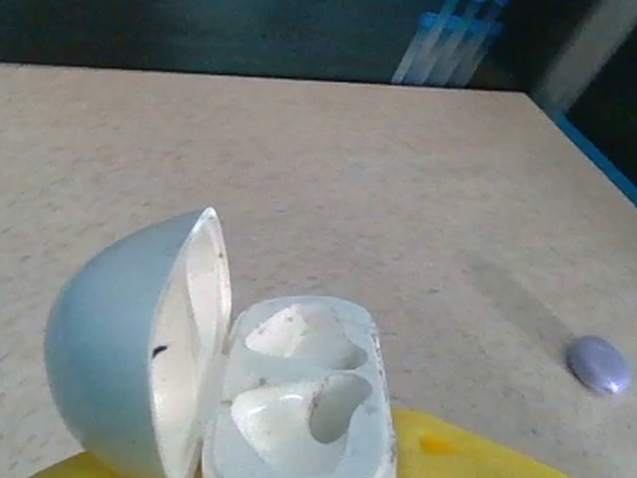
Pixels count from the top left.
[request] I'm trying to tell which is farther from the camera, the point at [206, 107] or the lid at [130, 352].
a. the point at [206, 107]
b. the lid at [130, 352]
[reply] a. the point at [206, 107]
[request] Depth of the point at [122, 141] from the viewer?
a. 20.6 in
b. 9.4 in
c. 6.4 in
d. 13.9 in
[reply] a. 20.6 in
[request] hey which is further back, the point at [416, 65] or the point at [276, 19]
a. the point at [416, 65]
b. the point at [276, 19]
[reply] a. the point at [416, 65]
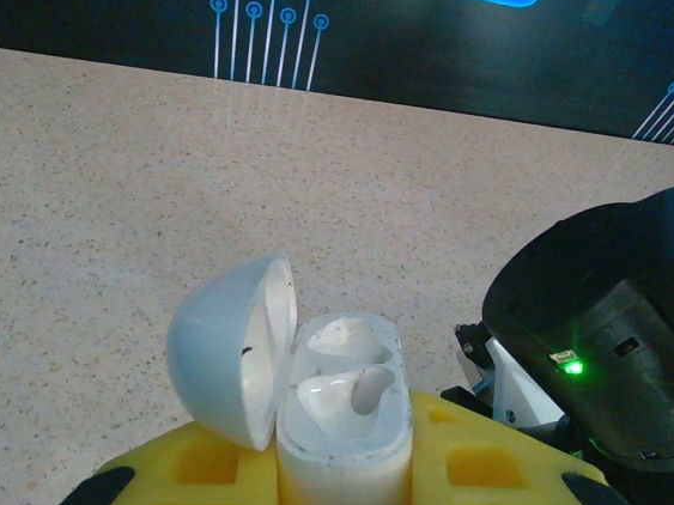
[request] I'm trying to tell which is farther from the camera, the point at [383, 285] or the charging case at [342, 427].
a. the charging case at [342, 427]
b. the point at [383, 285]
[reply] b. the point at [383, 285]
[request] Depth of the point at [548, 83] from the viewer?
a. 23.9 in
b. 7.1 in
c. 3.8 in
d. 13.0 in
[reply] a. 23.9 in
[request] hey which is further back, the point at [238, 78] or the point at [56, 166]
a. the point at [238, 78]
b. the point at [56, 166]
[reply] a. the point at [238, 78]
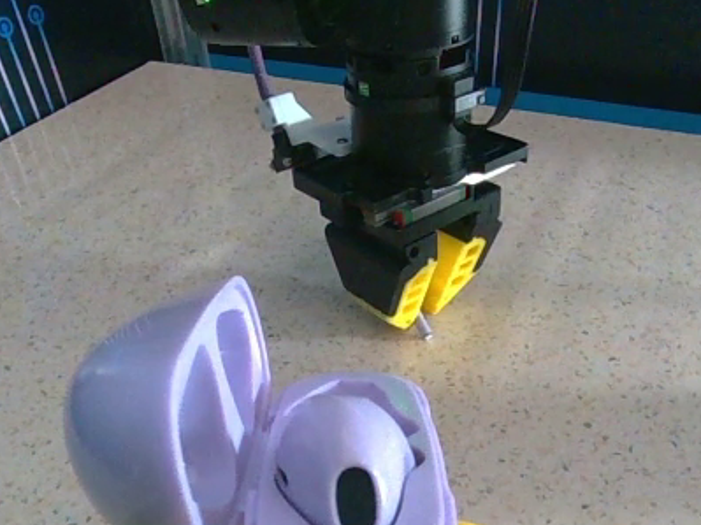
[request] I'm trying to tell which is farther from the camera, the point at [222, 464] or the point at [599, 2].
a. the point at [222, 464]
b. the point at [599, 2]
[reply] b. the point at [599, 2]
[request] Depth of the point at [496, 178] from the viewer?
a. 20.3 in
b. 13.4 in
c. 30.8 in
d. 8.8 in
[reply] a. 20.3 in
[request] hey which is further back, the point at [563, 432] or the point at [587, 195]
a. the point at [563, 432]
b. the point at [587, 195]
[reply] b. the point at [587, 195]
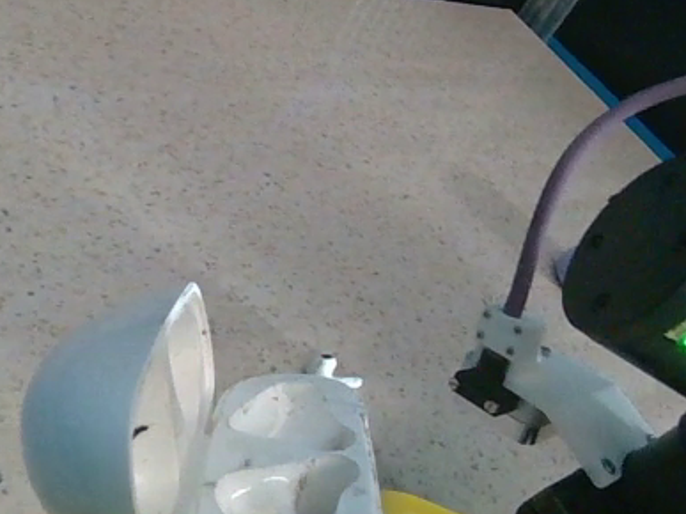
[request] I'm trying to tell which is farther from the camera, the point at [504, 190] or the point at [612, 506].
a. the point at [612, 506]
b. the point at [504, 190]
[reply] b. the point at [504, 190]
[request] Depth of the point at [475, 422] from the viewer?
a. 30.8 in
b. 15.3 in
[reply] b. 15.3 in
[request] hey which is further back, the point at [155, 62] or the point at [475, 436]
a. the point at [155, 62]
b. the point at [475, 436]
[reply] a. the point at [155, 62]
